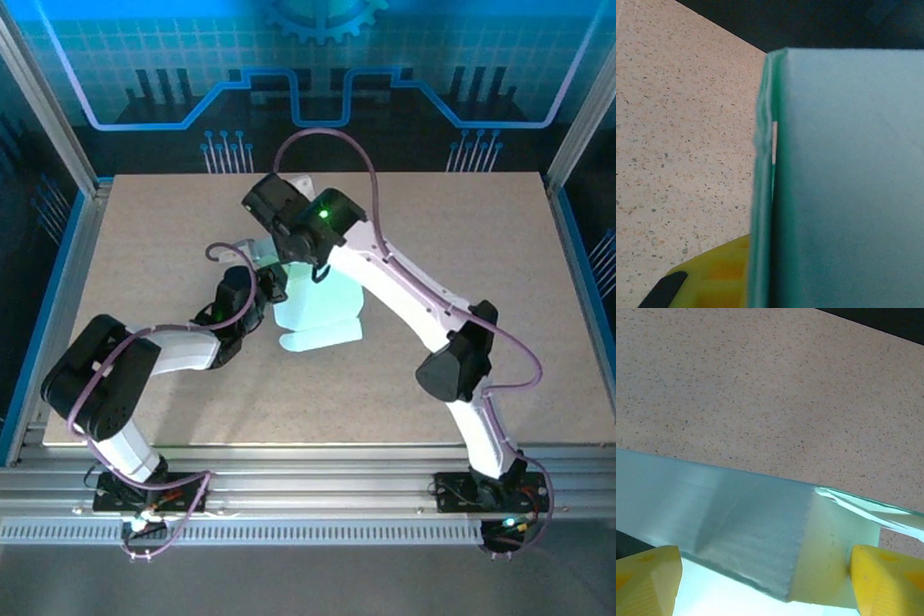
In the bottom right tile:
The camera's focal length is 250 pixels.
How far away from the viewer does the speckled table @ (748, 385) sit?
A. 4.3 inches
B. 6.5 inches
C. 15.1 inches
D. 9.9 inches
C. 15.1 inches
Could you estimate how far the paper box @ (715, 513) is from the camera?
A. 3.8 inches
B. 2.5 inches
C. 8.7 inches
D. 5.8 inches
A. 3.8 inches
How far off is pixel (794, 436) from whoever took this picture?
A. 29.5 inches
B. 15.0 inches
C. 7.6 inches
B. 15.0 inches
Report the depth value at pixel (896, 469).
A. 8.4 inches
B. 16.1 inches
B. 16.1 inches
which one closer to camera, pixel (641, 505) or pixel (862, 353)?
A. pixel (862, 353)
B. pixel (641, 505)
B. pixel (641, 505)
